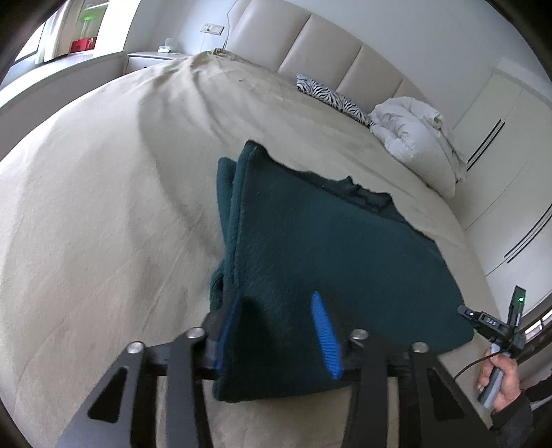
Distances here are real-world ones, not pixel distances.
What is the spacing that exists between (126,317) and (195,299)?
0.051 m

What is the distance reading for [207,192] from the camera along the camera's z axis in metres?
0.200

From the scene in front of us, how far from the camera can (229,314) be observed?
9.1 centimetres

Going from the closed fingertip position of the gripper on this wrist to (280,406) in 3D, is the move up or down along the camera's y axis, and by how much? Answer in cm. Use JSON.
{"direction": "down", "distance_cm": 7.9}

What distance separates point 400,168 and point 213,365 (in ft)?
3.624

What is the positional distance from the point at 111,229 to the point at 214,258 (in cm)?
8.9

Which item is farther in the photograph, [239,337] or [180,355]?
[239,337]

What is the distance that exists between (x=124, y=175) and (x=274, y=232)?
0.157 meters

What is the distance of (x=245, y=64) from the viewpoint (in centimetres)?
103.8

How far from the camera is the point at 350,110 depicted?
3.953ft

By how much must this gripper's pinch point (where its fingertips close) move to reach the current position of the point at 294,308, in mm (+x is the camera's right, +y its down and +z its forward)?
(13, 17, 20)

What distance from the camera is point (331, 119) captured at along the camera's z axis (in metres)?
0.870

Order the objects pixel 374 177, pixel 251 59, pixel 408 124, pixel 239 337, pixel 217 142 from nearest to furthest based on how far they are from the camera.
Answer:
1. pixel 239 337
2. pixel 217 142
3. pixel 374 177
4. pixel 408 124
5. pixel 251 59

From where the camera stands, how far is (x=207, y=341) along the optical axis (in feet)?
0.236

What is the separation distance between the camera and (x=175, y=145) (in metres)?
0.221

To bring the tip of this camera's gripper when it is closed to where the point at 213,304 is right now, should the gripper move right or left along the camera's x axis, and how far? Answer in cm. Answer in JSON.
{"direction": "left", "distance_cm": 4.3}

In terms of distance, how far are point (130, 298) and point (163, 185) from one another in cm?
11.3

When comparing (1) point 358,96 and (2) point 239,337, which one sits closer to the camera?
(2) point 239,337

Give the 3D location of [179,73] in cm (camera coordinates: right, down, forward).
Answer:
(-28.7, -48.6, 43.0)

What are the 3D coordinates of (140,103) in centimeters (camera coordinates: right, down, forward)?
(-22.7, -22.6, 24.4)

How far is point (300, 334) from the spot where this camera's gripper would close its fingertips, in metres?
0.039

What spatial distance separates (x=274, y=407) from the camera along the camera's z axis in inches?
4.24

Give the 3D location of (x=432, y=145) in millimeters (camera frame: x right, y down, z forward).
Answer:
(883, -524, 866)

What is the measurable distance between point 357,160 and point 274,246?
0.499 metres

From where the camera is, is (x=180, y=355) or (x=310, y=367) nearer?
(x=180, y=355)

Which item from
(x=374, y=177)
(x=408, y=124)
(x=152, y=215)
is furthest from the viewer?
(x=408, y=124)

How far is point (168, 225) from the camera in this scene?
0.511 feet
